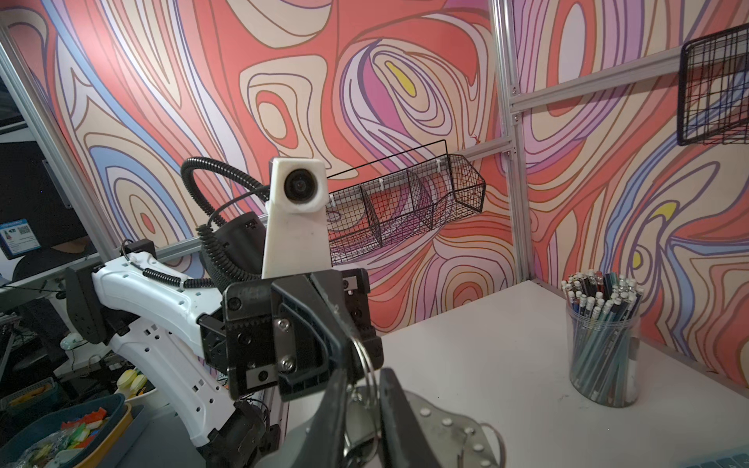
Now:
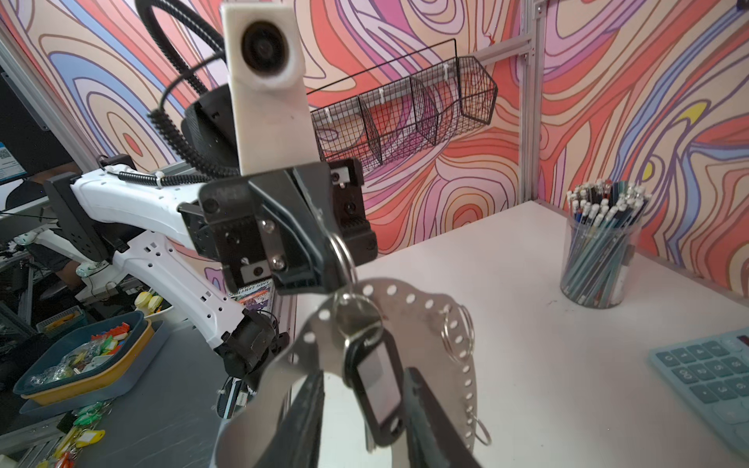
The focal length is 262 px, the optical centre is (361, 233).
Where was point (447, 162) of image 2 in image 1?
[444, 242]
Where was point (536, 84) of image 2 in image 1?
[520, 175]
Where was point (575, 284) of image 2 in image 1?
[585, 377]
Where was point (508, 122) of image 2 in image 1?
[498, 206]
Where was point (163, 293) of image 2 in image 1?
[153, 380]
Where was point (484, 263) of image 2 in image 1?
[488, 348]
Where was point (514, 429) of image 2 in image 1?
out of view
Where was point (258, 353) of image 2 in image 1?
[245, 456]
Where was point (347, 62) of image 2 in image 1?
[351, 156]
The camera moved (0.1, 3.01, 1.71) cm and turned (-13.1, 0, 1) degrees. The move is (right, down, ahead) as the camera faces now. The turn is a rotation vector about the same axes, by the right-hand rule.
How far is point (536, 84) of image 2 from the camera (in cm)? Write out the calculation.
Match in image 1: (520, 175)
Lens distortion: small, but non-square pixels can throw off triangulation
Depth by eye ≈ 64.3 cm
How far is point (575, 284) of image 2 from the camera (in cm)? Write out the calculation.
Match in image 1: (585, 377)
Lens distortion: small, but non-square pixels can throw off triangulation
Depth by eye ≈ 44.9 cm
